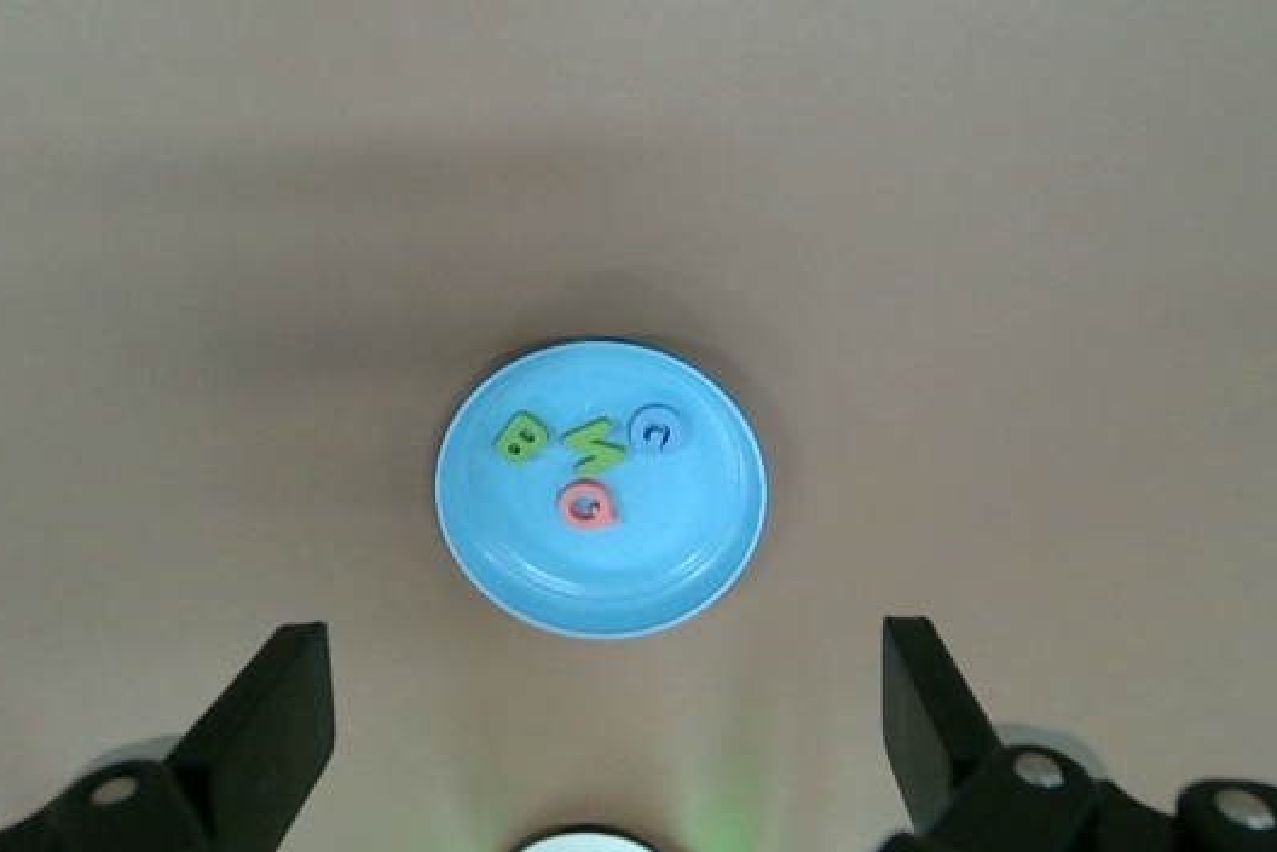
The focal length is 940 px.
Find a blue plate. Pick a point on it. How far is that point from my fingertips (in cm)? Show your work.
Where the fingertips would meet: at (606, 635), depth ~ 16.4 cm
Blue plate: at (601, 470), depth ~ 57.0 cm
Forward = object depth - fingertip depth = 57.0 - 16.4 = 40.6 cm
Right of the fingertips ~ -3.0 cm
Down from the fingertips ~ 4.8 cm
Total distance = sqrt(forward**2 + right**2 + down**2) = sqrt(40.6**2 + (-3.0)**2 + 4.8**2) = 41.0 cm
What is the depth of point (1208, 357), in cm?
56.2
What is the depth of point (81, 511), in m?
0.588
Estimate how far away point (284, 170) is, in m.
0.531
